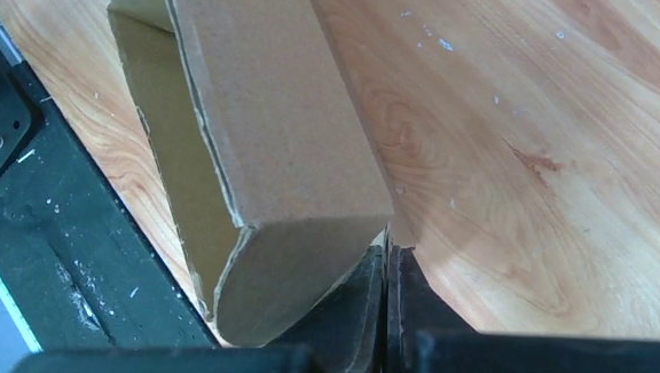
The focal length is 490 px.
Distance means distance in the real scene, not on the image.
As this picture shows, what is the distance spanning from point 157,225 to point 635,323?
273 millimetres

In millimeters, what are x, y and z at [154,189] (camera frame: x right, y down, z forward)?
(-110, 2, 324)

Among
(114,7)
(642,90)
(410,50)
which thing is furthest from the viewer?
(114,7)

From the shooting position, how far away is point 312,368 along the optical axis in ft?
0.13

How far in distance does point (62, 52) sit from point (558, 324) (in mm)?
361

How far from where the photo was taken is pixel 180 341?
31.1cm

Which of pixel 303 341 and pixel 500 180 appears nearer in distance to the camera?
pixel 303 341

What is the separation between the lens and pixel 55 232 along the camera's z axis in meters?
0.36

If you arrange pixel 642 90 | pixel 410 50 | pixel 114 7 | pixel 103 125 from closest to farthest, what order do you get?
pixel 642 90, pixel 410 50, pixel 114 7, pixel 103 125

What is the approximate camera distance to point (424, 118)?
9.66 inches

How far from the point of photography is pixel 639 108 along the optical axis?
201mm

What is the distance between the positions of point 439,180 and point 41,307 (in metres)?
0.29

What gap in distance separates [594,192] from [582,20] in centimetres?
7.9

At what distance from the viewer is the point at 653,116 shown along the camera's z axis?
199mm

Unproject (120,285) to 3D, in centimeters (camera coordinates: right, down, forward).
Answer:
(-13.4, 6.4, 33.2)

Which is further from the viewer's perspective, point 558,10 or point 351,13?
point 351,13

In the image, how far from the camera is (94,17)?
35.0cm

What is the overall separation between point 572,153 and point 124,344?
0.958 ft

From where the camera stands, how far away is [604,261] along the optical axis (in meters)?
0.21

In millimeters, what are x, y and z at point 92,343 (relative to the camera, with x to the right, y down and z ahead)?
(-155, 104, 337)

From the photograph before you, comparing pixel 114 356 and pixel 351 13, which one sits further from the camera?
pixel 351 13

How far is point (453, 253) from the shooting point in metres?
0.24

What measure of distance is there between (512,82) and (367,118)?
7.6 centimetres
